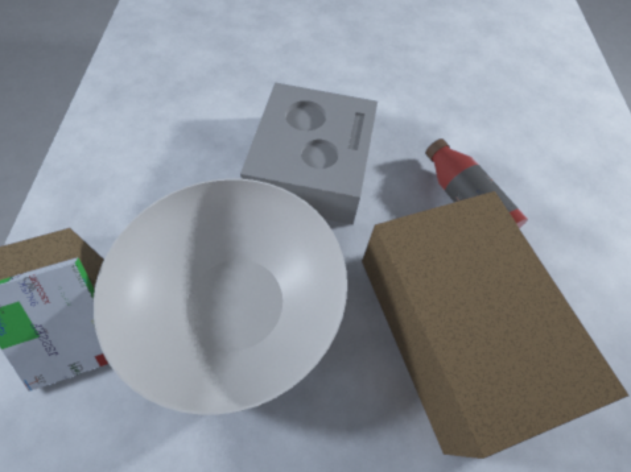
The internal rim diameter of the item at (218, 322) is 22.7 cm.
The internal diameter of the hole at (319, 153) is 4.5 cm.
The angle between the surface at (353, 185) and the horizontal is 0 deg.
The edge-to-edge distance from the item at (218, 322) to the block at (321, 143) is 1.5 cm.
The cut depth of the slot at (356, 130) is 0.3 cm.
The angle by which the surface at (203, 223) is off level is 43 deg.
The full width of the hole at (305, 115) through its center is 5.2 cm.
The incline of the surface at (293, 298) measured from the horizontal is 29 deg.
